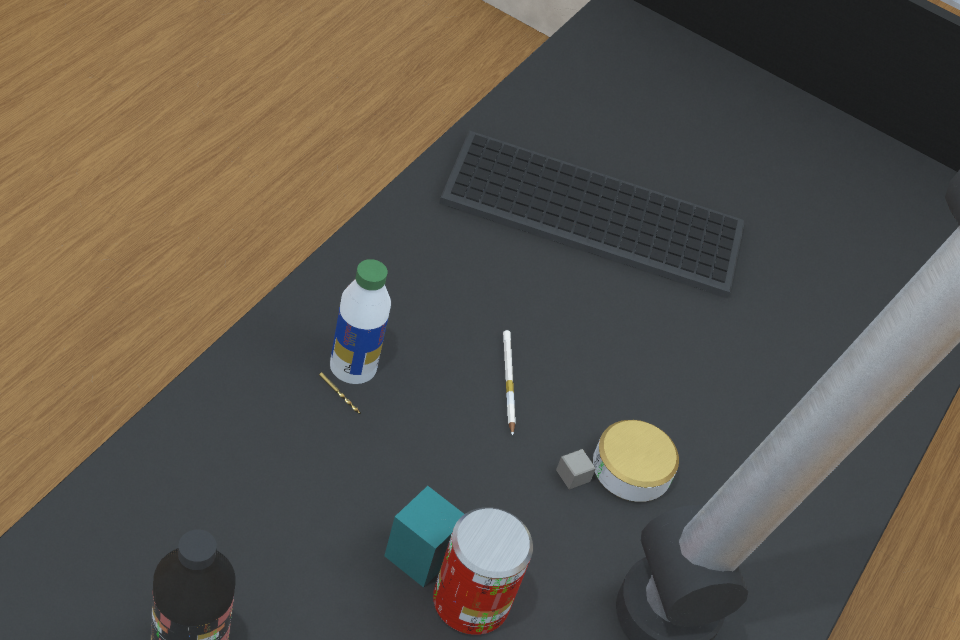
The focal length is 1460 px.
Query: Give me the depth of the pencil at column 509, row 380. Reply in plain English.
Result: It's roughly 1.56 m from the lens.
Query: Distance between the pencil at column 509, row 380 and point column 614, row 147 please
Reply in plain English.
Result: Estimated: 0.43 m.
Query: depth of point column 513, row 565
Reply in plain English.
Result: The camera is 1.29 m from point column 513, row 565.
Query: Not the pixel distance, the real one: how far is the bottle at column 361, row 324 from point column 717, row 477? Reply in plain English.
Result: That's roughly 0.41 m.
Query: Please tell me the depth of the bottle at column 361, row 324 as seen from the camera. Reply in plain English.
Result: Maybe 1.46 m.
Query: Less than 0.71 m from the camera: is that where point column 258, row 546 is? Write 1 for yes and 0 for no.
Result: 0
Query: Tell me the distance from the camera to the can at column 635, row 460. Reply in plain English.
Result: About 1.49 m.
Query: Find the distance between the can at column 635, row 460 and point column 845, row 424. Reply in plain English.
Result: ~0.36 m
